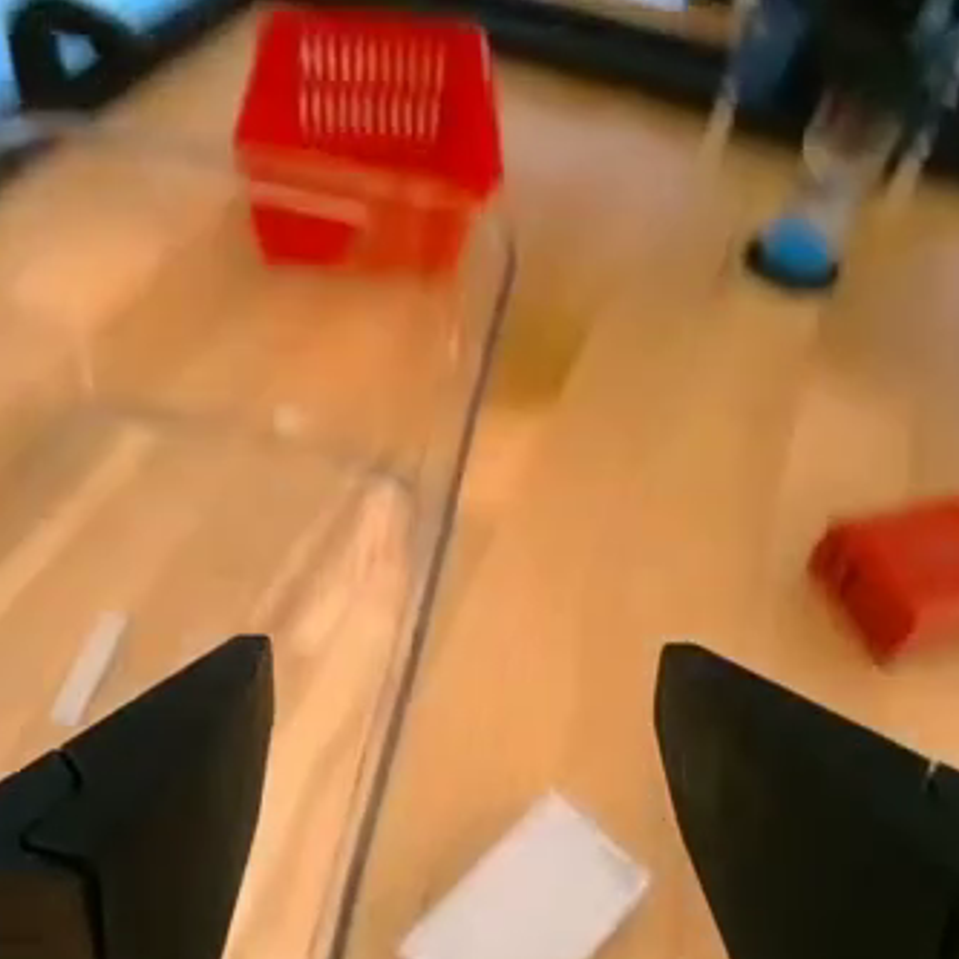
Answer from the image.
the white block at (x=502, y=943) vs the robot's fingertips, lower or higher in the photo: lower
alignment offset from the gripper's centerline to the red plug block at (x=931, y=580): right: 17 cm / down: 7 cm
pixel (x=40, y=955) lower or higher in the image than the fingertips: lower
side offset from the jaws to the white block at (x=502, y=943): right: 2 cm
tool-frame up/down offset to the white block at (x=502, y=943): down: 12 cm
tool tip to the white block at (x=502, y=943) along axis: 8 cm
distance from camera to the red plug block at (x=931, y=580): 30 cm
